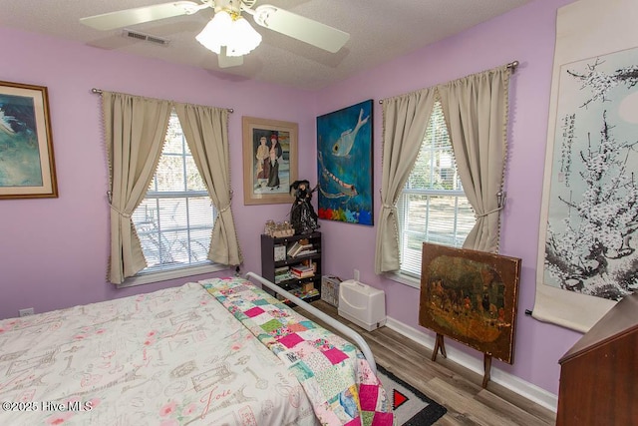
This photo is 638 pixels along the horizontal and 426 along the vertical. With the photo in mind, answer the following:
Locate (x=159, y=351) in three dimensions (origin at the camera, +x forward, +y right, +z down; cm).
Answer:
(143, -78, 68)

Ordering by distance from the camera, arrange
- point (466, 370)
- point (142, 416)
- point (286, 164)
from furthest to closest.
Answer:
point (286, 164)
point (466, 370)
point (142, 416)

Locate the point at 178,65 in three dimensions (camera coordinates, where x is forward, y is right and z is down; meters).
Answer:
(2.76, -1.33, -1.40)

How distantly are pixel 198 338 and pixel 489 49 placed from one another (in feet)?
8.64

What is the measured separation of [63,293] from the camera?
2.40 metres

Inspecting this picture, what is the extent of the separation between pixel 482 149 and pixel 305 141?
2125 mm

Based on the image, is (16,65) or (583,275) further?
(16,65)

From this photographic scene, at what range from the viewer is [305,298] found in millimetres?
3480

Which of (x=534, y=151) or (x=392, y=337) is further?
(x=392, y=337)

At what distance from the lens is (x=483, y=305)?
197 cm

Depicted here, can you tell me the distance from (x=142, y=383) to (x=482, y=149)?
2.36 metres

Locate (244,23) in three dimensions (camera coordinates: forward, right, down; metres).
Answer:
(1.31, -0.33, -0.85)

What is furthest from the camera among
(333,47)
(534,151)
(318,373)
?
(534,151)

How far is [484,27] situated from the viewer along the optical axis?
2.07m

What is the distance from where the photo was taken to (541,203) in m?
1.84

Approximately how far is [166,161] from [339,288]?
2.18 meters

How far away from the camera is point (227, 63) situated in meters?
1.81

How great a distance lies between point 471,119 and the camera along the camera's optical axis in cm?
211

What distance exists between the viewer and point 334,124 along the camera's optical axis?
334 cm

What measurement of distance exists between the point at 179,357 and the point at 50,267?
5.86 feet

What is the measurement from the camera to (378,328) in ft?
9.47

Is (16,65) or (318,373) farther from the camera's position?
(16,65)

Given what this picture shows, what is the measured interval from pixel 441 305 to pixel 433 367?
1.66ft
